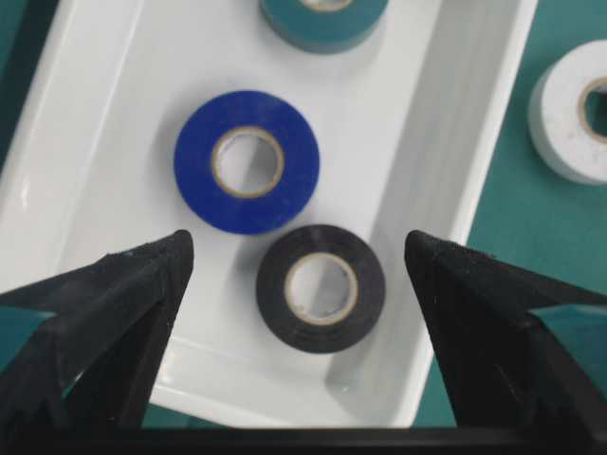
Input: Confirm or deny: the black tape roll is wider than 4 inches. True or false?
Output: False
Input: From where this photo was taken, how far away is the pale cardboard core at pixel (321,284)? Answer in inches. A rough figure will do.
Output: 13
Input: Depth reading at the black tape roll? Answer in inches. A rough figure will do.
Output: 12
